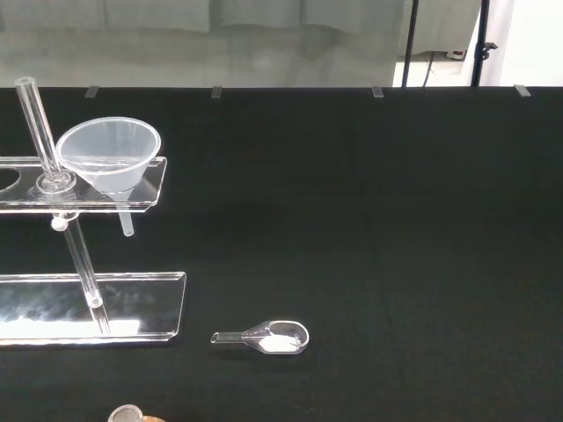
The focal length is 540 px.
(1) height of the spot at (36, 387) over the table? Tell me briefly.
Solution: Measured up from the table, the spot at (36, 387) is at 0.0 cm.
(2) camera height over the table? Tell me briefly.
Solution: The camera is 49.7 cm above the table.
